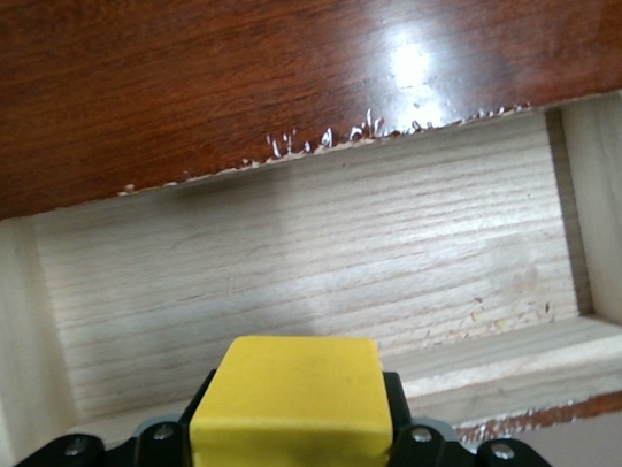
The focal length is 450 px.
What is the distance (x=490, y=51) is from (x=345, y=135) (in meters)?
0.062

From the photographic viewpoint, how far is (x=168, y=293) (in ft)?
0.840

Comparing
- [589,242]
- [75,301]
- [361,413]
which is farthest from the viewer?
[75,301]

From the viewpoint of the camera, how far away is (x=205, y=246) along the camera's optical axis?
25.4 cm

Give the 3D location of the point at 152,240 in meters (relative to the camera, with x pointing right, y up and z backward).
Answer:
(-0.089, -0.004, -0.255)

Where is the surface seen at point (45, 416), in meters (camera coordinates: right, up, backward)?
(-0.138, -0.096, -0.238)

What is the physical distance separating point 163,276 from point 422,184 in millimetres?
155

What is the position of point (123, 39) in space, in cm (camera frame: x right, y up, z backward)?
(-6.9, 7.2, -16.7)

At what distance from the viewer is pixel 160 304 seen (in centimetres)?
25.7

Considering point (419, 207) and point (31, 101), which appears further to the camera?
point (419, 207)

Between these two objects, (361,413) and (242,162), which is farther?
(242,162)

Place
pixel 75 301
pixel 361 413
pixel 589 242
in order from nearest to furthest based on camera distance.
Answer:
pixel 361 413, pixel 589 242, pixel 75 301

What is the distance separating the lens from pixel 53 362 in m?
0.252

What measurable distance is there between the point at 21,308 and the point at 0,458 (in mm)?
70

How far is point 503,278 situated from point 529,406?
8.1 cm

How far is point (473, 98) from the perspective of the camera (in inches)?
6.31

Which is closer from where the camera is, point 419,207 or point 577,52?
point 577,52

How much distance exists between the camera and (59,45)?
169 mm

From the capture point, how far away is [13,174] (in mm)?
170

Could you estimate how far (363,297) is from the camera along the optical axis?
25.1 centimetres

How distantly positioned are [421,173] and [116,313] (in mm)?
190

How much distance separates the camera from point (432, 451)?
0.107 meters

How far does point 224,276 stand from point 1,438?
126 millimetres
